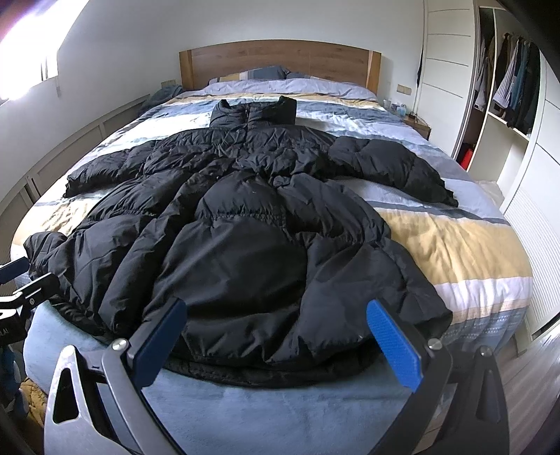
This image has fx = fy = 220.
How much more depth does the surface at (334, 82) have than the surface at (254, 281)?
116 cm.

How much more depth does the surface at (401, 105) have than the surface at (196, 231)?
127 cm.

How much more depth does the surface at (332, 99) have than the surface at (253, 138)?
66 cm.

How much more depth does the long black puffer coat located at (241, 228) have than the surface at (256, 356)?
11 cm.

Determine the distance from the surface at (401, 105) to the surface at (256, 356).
228 cm.

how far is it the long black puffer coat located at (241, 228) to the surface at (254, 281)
8 cm.

